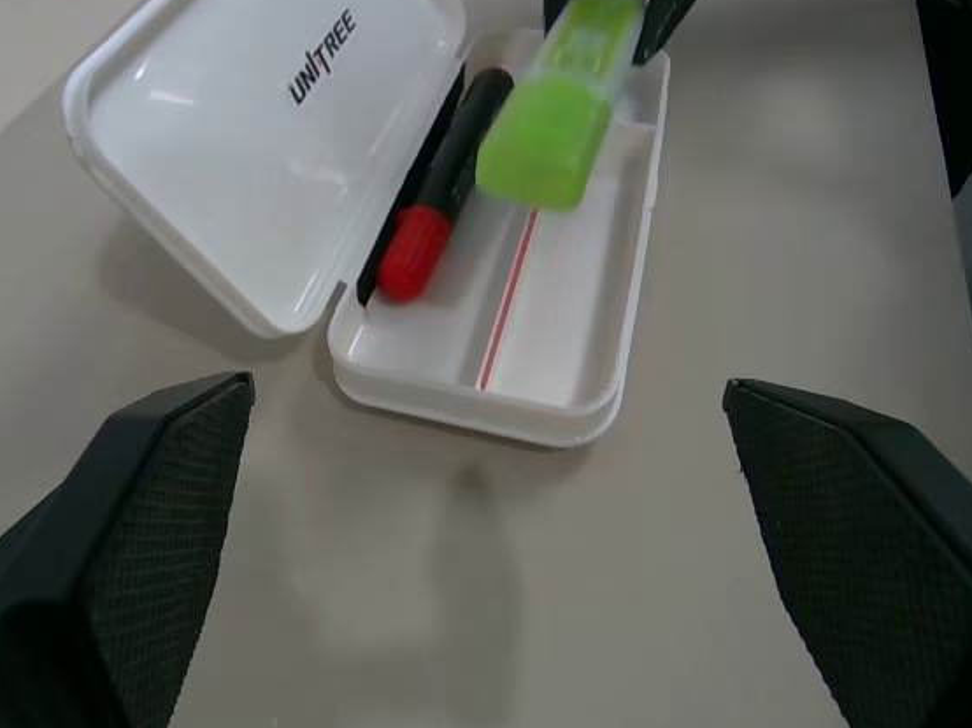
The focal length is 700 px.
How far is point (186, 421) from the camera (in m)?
0.078
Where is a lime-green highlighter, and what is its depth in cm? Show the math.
Location: (541, 146)
Edge pixels: (523, 79), (610, 111)
Size in pixels = sqrt((610 - 523)**2 + (111 - 79)**2) = 93 px
True size ~ 2.6 cm
Distance = focal length * true size / size in pixels = 700 * 2.6 / 93 = 19.6 cm
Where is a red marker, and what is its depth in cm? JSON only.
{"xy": [416, 248], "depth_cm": 22.9}
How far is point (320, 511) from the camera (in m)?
0.192
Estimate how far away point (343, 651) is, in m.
0.169
